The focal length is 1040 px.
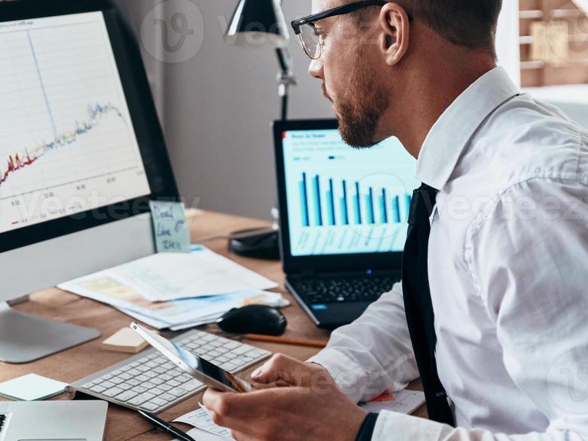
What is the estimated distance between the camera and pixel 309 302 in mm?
1657

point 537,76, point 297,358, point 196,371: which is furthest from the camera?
point 537,76

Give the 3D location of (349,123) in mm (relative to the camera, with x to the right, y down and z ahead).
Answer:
(68, -119, 1289)

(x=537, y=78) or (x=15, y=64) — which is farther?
(x=537, y=78)

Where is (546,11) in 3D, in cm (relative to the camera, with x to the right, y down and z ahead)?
(61, -51, 257)

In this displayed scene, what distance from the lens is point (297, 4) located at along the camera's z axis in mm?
2856

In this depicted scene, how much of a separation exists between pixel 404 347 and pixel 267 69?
1.74 metres

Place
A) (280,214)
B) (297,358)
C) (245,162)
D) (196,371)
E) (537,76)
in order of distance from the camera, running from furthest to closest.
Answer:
(245,162)
(537,76)
(280,214)
(297,358)
(196,371)

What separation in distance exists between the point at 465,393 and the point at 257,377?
24cm

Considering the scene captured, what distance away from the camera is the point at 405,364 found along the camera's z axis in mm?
1388

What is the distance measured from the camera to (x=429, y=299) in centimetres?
123

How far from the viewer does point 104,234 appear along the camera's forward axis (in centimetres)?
156

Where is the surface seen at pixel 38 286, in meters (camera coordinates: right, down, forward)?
(-0.36, 0.09, 1.47)

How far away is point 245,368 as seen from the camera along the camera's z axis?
4.62 feet

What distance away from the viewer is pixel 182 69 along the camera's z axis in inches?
126

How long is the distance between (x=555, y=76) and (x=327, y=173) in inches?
41.2

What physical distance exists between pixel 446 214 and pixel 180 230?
0.59 meters

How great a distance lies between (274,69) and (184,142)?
44 cm

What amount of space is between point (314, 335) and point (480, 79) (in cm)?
52

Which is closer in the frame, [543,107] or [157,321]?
[543,107]

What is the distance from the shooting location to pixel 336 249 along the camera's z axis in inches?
70.5

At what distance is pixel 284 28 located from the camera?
186 cm

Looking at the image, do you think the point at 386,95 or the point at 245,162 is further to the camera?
the point at 245,162
